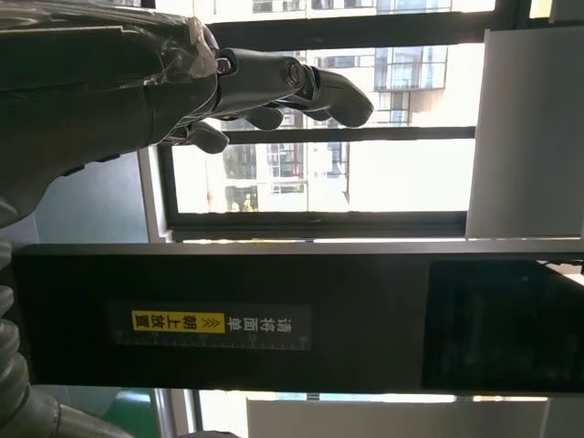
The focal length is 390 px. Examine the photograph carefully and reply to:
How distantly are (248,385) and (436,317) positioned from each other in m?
0.179

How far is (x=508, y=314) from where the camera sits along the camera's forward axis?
0.330 metres

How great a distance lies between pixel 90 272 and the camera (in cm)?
34.6

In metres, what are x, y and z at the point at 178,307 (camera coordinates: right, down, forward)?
(-0.103, 0.079, 0.348)

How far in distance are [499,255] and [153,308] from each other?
0.298 metres

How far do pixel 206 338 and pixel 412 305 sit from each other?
18.4 cm

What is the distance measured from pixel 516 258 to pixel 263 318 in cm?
21.4

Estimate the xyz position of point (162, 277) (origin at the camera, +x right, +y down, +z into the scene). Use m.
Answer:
(-0.115, 0.052, 0.343)

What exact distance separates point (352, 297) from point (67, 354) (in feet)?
0.912

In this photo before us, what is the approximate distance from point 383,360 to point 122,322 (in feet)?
0.784

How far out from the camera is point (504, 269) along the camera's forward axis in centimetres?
32.3

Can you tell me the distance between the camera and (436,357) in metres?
0.342

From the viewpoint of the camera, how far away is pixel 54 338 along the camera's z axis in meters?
0.363

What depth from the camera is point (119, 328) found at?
0.357 meters

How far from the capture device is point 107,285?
34.8cm

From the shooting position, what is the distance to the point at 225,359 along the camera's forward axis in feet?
1.173

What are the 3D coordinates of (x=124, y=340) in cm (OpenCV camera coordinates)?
(-15.7, 11.5, 35.9)

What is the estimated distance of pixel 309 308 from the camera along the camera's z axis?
0.341 metres
